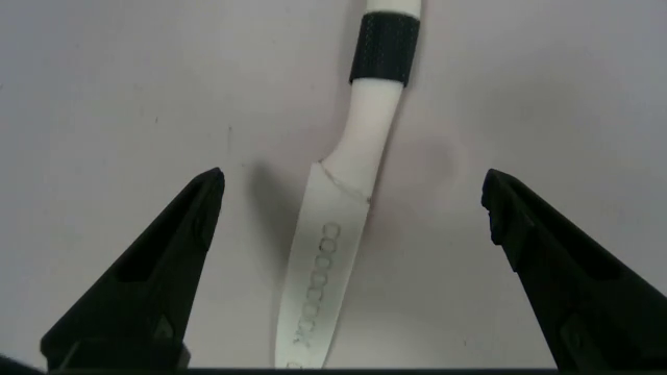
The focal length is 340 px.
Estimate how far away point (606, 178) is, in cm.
14.3
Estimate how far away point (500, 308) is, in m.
0.15
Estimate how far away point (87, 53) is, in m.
0.14
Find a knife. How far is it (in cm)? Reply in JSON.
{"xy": [341, 178], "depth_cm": 13.8}
